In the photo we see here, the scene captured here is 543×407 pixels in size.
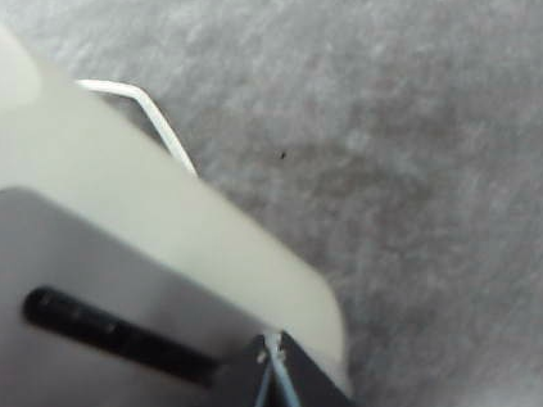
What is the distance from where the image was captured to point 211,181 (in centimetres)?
29.2

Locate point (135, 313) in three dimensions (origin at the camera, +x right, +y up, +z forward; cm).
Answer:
(-2.7, -2.2, 11.5)

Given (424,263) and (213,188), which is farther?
(213,188)

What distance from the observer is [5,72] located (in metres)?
0.10

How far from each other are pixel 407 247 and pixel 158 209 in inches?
4.74

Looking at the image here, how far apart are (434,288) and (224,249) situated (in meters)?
0.10

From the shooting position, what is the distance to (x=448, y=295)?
20.1 centimetres

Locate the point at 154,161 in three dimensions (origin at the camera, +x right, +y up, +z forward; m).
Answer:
(-0.026, 0.009, 0.130)

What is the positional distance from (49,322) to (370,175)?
0.17 m

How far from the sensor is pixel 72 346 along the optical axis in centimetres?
10.4

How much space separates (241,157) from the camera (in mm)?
288

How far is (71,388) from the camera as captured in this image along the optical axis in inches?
4.13

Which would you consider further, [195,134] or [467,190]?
[195,134]

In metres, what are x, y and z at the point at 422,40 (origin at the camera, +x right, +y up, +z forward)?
(0.067, 0.071, 0.260)

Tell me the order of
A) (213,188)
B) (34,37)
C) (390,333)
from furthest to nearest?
(34,37)
(213,188)
(390,333)

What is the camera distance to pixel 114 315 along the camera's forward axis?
11.1 cm

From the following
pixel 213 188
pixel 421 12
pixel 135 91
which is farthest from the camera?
pixel 135 91

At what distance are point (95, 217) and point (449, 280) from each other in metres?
0.14

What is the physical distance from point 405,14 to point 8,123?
216mm

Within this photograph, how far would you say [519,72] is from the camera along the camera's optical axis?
227 millimetres

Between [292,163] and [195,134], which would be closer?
[292,163]

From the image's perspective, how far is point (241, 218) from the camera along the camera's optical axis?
0.526 ft
